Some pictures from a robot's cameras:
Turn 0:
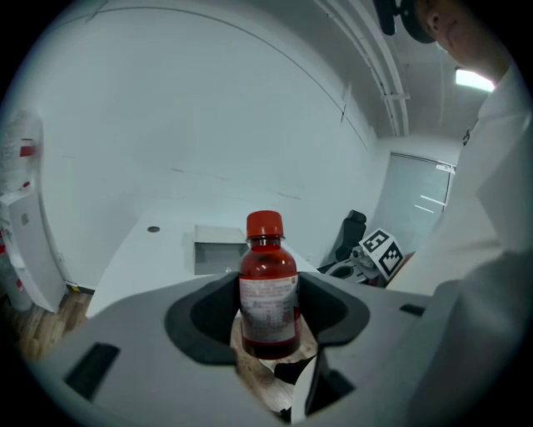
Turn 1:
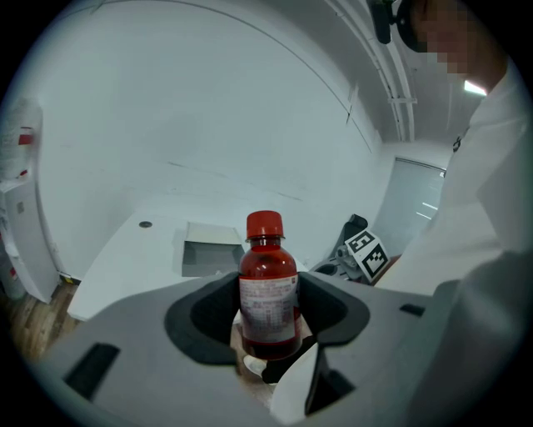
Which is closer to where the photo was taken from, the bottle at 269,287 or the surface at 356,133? the bottle at 269,287
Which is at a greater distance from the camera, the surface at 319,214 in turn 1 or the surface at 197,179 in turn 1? the surface at 319,214 in turn 1
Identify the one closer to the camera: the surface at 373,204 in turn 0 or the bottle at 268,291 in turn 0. the bottle at 268,291 in turn 0
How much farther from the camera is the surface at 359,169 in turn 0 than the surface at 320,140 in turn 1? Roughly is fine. 64 cm
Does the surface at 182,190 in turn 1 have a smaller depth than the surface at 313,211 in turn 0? yes
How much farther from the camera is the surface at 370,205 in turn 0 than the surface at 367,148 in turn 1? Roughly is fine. 75 cm
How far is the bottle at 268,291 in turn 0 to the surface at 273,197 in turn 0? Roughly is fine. approx. 90 cm
